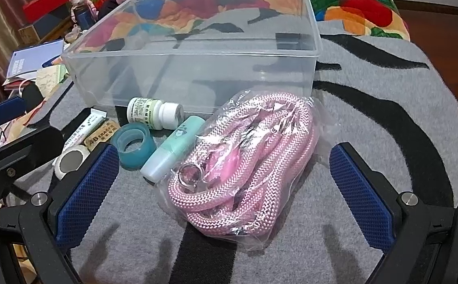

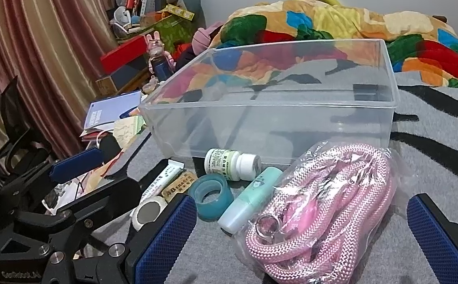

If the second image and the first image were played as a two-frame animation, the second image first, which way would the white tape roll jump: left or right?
Left.

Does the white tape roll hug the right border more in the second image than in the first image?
Yes.

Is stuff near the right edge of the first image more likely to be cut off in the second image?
Yes.

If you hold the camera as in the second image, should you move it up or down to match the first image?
Down.

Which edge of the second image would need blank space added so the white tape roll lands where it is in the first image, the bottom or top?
Bottom.

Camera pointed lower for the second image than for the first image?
No.

